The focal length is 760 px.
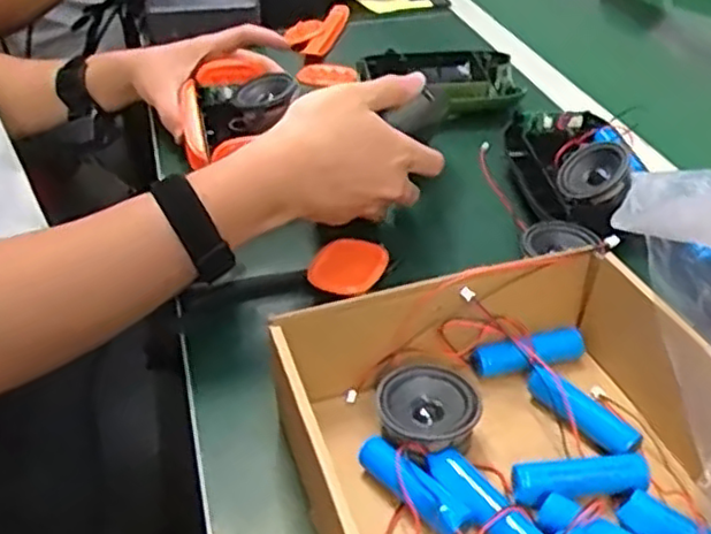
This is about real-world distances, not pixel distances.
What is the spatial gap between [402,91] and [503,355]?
0.189m

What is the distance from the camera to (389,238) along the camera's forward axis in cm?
62.4

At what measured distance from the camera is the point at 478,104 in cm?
73.2

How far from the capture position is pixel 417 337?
17.01 inches

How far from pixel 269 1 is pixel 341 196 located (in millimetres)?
504

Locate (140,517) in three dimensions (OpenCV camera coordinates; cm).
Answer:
(-18.3, 21.3, 64.9)

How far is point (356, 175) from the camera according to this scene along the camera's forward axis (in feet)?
1.567

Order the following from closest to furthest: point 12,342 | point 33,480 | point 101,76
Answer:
point 12,342 → point 33,480 → point 101,76

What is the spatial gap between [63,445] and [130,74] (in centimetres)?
34.9

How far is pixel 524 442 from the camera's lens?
0.417 metres

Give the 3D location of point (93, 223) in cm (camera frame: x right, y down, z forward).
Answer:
(-15.3, -2.5, 44.5)

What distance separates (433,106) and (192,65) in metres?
0.249

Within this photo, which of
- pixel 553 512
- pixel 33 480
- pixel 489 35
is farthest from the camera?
pixel 489 35

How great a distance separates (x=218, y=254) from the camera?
0.457 meters

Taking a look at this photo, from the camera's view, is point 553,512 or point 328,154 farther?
point 328,154

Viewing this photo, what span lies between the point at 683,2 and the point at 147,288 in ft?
4.049

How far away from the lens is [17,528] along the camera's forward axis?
2.042 feet

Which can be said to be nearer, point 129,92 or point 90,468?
point 90,468

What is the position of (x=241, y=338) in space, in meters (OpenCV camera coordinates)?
(-0.077, 0.048, 0.510)

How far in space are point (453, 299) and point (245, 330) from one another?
0.505 feet

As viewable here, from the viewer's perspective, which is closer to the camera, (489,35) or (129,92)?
(129,92)

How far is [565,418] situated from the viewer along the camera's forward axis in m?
0.407

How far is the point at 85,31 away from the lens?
1121 mm
